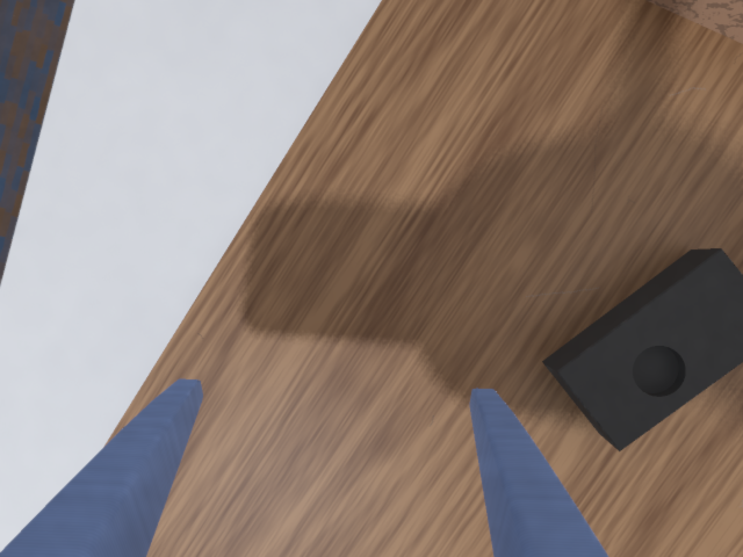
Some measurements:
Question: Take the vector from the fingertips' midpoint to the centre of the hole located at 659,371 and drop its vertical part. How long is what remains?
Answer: 11 cm

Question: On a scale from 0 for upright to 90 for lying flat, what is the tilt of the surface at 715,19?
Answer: 0 degrees

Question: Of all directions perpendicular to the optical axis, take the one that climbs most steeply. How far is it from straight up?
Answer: 86 degrees

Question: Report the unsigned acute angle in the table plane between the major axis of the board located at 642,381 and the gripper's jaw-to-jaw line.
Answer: 40 degrees

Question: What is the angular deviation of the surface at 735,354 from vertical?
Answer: 90 degrees

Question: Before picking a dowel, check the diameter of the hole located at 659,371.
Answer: 2 cm

